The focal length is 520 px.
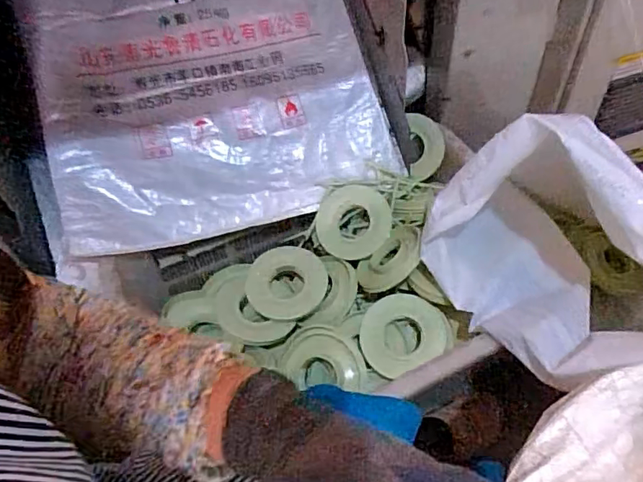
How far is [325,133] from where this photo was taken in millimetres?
935

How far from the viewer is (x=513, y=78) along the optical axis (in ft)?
2.961

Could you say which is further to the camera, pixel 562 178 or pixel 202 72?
pixel 202 72

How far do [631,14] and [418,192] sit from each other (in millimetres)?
441

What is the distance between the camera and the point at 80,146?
0.856m

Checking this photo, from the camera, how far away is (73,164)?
33.28 inches

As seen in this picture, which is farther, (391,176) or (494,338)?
(391,176)

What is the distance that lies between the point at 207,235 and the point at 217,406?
57.7cm

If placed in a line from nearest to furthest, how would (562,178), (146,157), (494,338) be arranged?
(494,338) → (562,178) → (146,157)

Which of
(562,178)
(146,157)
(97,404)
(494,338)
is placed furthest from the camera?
(146,157)

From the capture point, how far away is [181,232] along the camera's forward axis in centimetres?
86.5

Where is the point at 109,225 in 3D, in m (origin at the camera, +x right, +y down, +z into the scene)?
(-0.329, -0.026, 0.830)

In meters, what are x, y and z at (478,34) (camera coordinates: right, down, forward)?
(0.260, -0.342, 0.834)

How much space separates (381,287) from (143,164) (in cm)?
44.5

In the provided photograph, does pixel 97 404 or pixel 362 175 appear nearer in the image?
pixel 97 404

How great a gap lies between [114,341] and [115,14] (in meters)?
0.731

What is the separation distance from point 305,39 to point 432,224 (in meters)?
0.448

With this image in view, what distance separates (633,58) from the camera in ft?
2.826

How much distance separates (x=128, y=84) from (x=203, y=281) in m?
0.361

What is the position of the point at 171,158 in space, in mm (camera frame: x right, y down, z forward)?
(-253, -142, 895)

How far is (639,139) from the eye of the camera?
3.399 feet

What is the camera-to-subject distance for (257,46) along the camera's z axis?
36.83 inches

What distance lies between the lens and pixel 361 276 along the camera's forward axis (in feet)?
2.808
